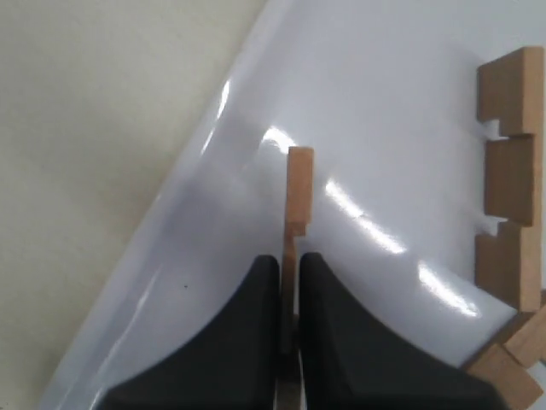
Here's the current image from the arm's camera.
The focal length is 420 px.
The surface at (x=456, y=92) lies at roughly 14.6 cm from the camera.
In this image, the depth of the surface at (x=34, y=346) is roughly 14.3 cm.
Seen from the camera, the surface at (x=124, y=26) lies at a depth of 14.3 cm.
As the crow flies, the surface at (x=34, y=346) to the surface at (x=395, y=257) is 12.6 cm.
The surface at (x=508, y=247) is at a depth of 12.9 cm.
